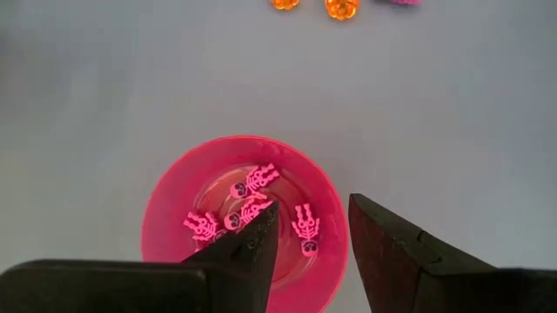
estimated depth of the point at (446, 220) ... 7.9 inches
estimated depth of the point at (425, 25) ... 8.1 inches
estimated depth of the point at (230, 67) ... 8.2 inches
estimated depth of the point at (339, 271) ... 6.4 inches
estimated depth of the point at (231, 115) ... 8.2 inches
